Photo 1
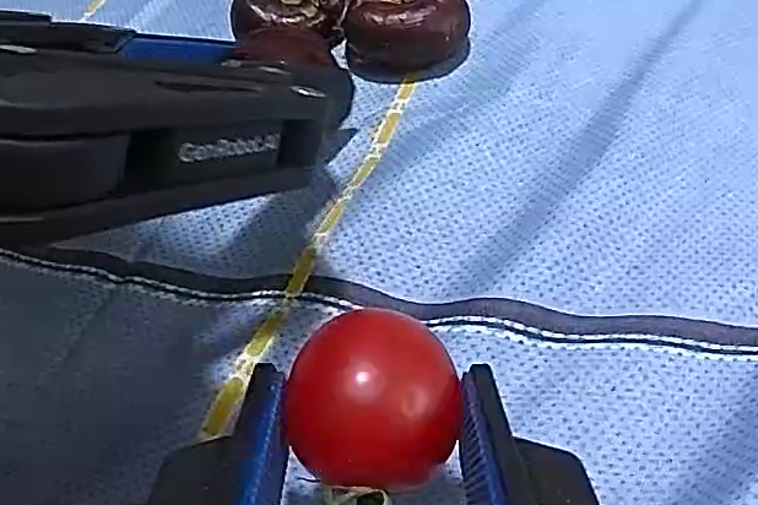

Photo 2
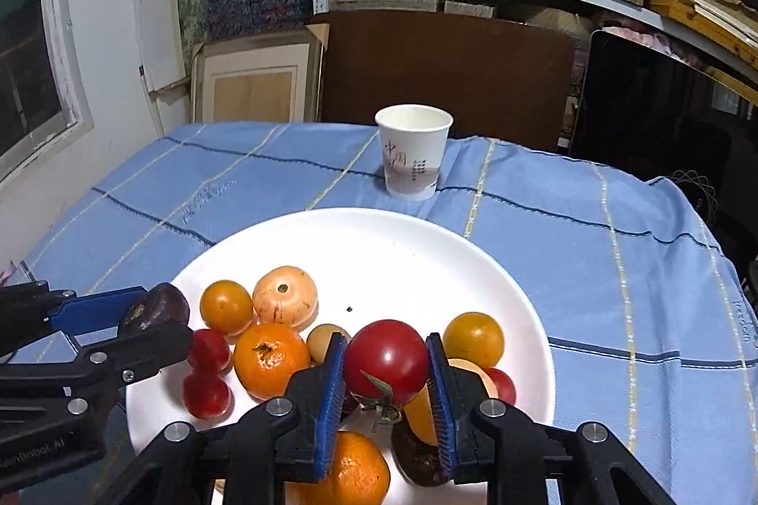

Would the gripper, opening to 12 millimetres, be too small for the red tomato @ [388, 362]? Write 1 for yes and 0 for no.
1
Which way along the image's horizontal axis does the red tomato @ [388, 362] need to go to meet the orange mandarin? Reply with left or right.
left
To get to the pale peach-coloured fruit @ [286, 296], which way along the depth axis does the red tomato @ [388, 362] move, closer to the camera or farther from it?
farther
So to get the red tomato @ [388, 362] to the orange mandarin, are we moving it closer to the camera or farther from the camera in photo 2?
farther
